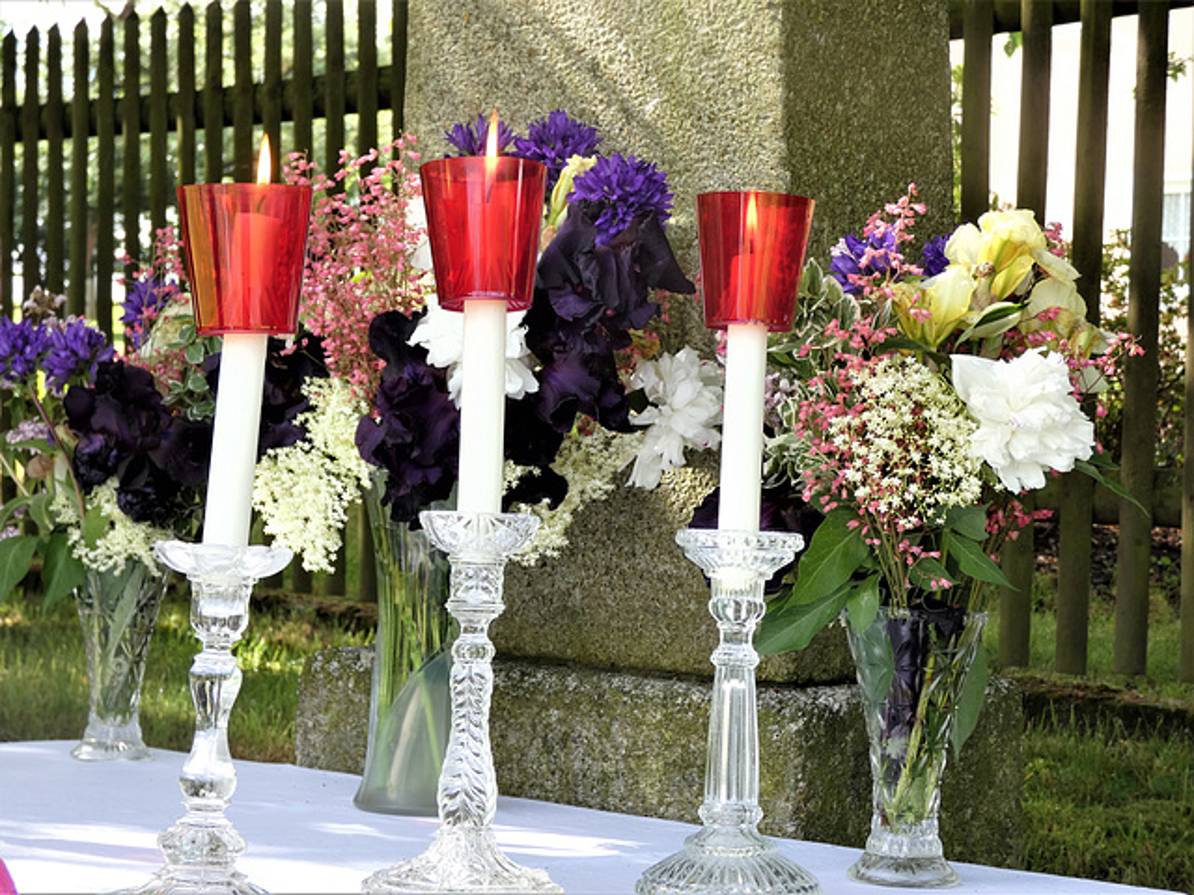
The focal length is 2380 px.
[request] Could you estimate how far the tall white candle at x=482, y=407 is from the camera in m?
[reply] 1.42 m.
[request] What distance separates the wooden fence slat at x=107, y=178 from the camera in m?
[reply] 4.54 m.
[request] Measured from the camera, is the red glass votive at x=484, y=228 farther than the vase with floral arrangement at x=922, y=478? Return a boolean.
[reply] False
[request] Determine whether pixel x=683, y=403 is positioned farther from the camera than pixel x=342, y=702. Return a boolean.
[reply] False
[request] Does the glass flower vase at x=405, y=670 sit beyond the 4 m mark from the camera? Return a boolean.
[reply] False
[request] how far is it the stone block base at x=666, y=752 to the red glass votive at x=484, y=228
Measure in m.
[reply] 0.68 m.
